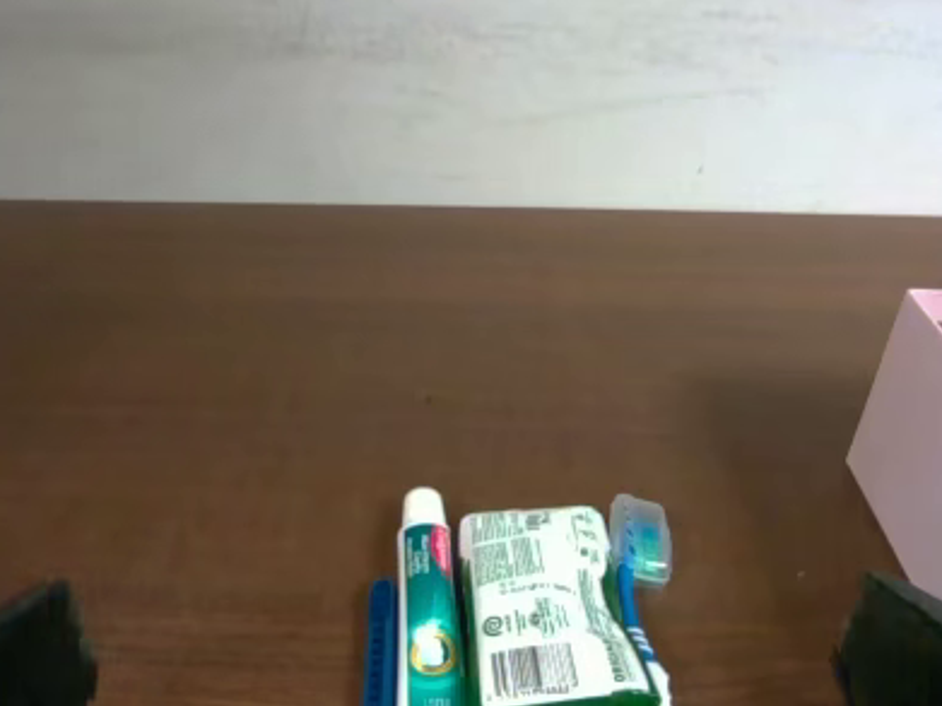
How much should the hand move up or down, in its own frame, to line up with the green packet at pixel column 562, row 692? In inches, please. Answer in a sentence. The gripper's vertical error to the green packet at pixel column 562, row 692, expressed in its own frame, is 5.0 in down.
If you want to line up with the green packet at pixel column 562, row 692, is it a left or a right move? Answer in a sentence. Compared with the jaws, the green packet at pixel column 562, row 692 is off to the right.
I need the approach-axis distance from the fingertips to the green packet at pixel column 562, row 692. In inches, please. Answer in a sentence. The fingertips would come level with the green packet at pixel column 562, row 692 after a forward move of 3.7 in.
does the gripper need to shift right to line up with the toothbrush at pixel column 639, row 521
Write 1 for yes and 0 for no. 1
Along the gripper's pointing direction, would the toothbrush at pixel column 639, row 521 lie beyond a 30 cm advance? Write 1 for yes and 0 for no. 0
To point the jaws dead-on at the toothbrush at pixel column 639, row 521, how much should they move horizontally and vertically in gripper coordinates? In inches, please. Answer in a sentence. The sideways and vertical offset from the gripper's axis to the toothbrush at pixel column 639, row 521 is 2.7 in right and 5.3 in down.
